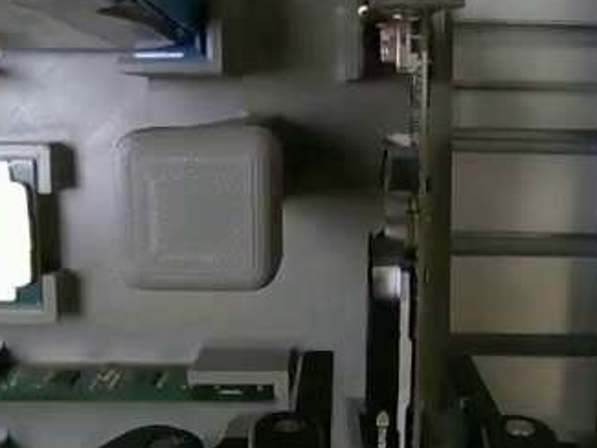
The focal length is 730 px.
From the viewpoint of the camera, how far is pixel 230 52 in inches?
9.22

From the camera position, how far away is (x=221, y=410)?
272 millimetres

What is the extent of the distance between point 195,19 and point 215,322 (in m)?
0.114

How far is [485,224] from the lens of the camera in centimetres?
27.3

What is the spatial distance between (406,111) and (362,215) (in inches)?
1.64

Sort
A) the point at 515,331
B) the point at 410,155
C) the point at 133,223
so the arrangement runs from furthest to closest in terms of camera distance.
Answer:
the point at 515,331, the point at 410,155, the point at 133,223

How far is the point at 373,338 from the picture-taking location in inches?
7.84

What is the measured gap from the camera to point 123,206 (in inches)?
5.04

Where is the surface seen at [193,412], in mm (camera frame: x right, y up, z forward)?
(-38, -69, 273)

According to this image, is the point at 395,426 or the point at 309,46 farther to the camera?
the point at 309,46

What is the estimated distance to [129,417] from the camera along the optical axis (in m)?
0.280

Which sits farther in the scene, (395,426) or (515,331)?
(515,331)

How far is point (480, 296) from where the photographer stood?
0.278m

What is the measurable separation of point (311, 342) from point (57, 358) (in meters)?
0.096

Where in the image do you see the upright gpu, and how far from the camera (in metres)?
(382, 340), 0.198 metres

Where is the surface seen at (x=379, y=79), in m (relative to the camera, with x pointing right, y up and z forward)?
(0.029, 0.052, 0.258)

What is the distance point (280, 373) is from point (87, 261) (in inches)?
3.30

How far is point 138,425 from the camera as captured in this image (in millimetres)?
279
